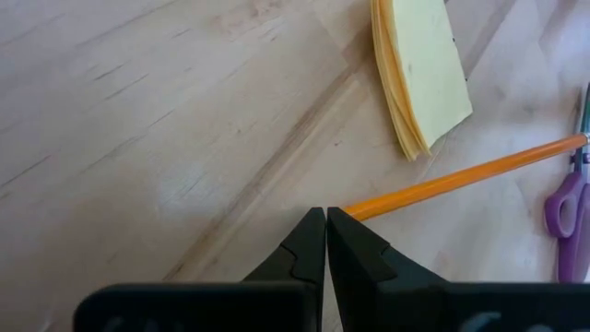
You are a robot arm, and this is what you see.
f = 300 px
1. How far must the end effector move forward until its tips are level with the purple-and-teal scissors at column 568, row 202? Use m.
Estimated 0.114 meters.
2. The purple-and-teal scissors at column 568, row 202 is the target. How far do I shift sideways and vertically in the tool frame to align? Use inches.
It's 8.0 inches to the right and 1.9 inches down.
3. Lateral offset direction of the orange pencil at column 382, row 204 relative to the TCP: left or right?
Hmm, right.
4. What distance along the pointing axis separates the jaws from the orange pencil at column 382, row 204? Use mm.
The orange pencil at column 382, row 204: 15 millimeters.
